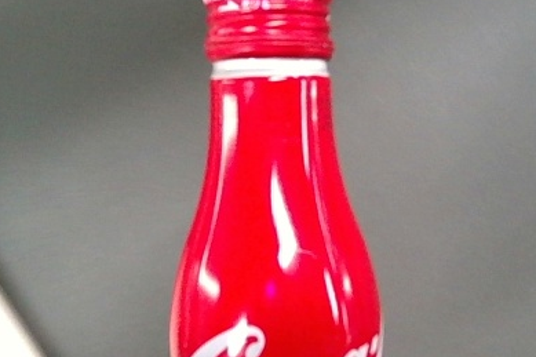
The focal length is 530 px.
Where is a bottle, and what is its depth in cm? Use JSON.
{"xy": [274, 320], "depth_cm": 9.7}
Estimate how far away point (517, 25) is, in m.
0.376
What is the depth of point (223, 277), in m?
0.100
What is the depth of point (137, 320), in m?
0.384
